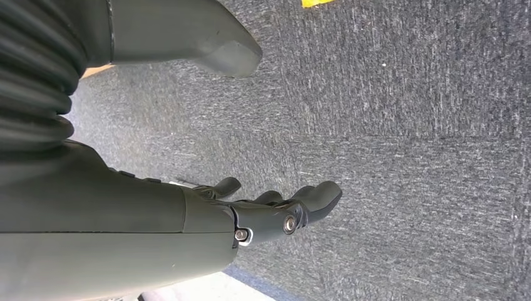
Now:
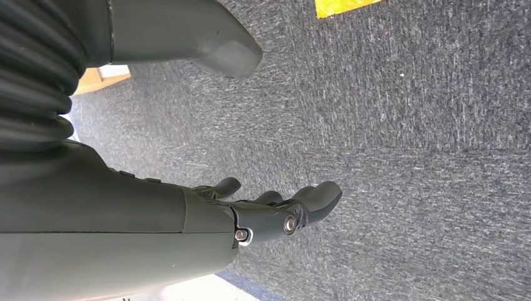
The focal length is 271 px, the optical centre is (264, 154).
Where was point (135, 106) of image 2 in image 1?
[121, 95]
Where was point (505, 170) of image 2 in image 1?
[477, 157]
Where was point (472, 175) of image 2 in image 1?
[448, 162]
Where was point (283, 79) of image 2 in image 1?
[269, 68]
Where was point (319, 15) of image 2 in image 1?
[304, 5]
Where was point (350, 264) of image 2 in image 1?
[335, 249]
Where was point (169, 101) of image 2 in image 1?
[156, 91]
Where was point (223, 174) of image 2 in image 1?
[211, 163]
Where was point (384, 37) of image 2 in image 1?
[367, 28]
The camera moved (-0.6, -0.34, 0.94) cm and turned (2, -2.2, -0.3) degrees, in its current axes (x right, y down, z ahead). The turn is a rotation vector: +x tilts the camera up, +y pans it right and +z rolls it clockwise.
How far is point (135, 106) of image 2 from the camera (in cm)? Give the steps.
Same point in image 1: (121, 95)
Lens distortion: small
Corrected for the turn = (121, 95) rotated by (-2, 2.2, 0.3) degrees = (135, 105)
Disparity in y = 105 - 106 = -1 px, too small to triangulate
Depth: about 106.0 cm
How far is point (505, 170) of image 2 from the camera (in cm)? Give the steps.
Same point in image 1: (477, 157)
Lens distortion: small
Corrected for the turn = (477, 157) rotated by (-2, 2.2, 0.3) degrees = (495, 168)
Disparity in x = 495 - 505 = -10 px
Pixels from centre = 495 - 264 = 231 px
Depth = (focal length * move right - pixels from centre * move ahead) / disparity = (271 * (-0.6) - 231 * 0.94) / (-10) = (-162.6 - 217.14) / (-10) = -379.74 / (-10) = 38.0 cm
